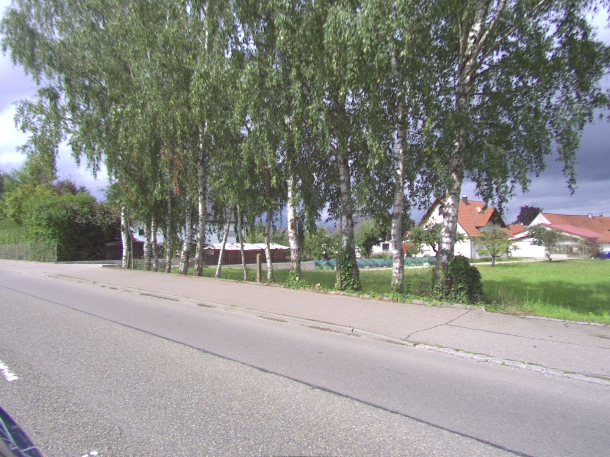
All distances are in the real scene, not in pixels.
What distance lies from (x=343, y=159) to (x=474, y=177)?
9.90 feet

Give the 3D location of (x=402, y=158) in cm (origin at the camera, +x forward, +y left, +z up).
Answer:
(1014, -258, 180)

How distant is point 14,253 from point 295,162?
31.6 meters

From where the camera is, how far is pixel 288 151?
344 inches

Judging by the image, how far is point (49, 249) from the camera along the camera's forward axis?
23859 mm

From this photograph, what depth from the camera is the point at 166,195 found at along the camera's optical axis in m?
15.2

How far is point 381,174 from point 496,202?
246 cm

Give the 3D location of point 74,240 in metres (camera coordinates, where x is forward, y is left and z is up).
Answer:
(25.36, 15.47, -0.76)

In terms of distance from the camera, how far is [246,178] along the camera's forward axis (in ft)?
38.1

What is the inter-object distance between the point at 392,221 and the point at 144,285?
7446mm

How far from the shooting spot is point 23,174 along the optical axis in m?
34.7

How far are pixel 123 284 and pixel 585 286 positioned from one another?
72.2 feet

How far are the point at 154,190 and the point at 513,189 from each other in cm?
1076

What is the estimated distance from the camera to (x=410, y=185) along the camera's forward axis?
889 cm

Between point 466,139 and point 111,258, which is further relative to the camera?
point 111,258

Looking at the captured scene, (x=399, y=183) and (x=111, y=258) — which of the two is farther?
(x=111, y=258)

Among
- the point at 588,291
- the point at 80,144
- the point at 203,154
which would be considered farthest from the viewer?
the point at 588,291

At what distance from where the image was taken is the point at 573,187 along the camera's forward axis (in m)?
8.71

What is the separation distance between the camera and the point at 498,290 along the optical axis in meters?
7.90

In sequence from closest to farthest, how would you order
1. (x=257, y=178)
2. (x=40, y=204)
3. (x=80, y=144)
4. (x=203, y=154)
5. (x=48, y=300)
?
1. (x=48, y=300)
2. (x=257, y=178)
3. (x=203, y=154)
4. (x=80, y=144)
5. (x=40, y=204)

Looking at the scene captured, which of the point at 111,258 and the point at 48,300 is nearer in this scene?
the point at 48,300

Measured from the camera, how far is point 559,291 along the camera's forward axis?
1860 cm

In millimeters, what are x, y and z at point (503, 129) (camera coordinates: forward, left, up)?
(7859, -4079, 1971)
